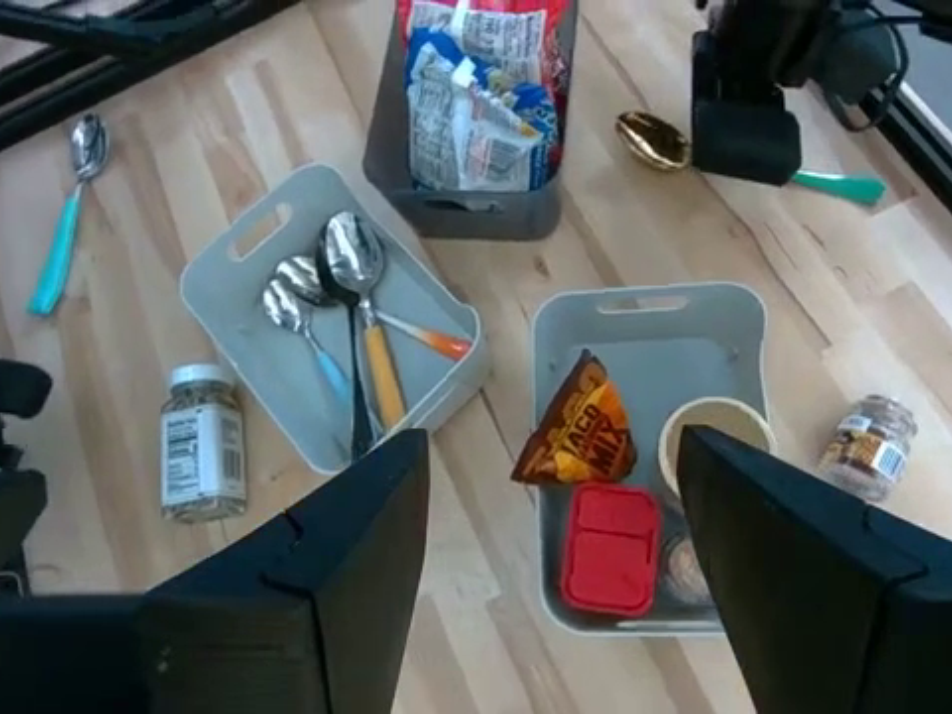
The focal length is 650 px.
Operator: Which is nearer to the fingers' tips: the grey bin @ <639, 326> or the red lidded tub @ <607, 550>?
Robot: the red lidded tub
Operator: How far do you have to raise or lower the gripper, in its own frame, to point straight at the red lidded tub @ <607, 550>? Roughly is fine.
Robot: down: 162 millimetres
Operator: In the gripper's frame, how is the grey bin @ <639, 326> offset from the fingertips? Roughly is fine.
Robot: right: 80 millimetres; down: 81 millimetres; forward: 320 millimetres
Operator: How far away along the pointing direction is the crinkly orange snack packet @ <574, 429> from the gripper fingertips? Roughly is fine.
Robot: 237 millimetres
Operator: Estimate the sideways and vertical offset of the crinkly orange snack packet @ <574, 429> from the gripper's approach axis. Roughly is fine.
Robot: right: 29 millimetres; down: 116 millimetres
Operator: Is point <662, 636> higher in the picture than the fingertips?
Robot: no
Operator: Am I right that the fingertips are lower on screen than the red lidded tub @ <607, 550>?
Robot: no
